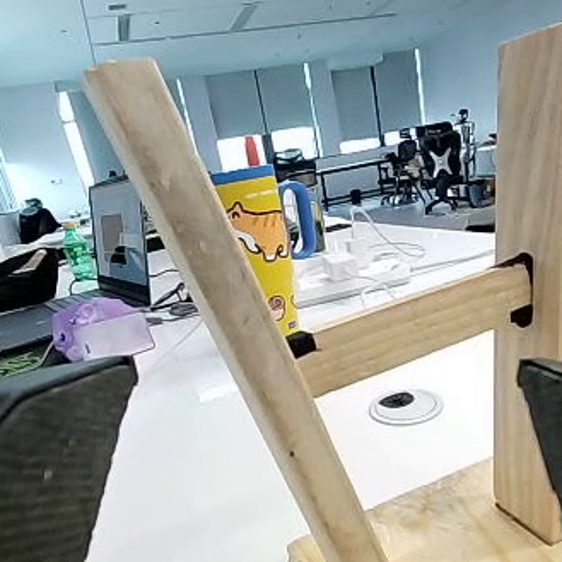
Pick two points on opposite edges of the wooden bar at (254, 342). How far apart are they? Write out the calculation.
Physical size ≈ 1.9 cm
Opposite edges: (225, 358), (278, 331)
Apparent size = √((278 - 225)² + (358 - 331)²) = 59 px
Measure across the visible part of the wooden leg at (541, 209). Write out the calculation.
Physical size ≈ 20.8 cm
Opposite edges: (533, 531), (547, 29)
Apparent size = √((547 - 533)² + (531 - 29)²) = 502 px
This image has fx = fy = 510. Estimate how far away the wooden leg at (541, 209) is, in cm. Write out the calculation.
Distance from the camera = focal length · physical size / apparent size = 510 · 20.8 / 502 = 21.1 cm
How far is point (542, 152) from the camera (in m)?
0.208
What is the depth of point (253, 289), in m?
0.159
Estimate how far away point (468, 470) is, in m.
0.282
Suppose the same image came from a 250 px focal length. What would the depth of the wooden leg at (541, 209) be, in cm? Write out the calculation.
Distance from the camera = focal length · physical size / apparent size = 250 · 20.8 / 502 = 10.4 cm
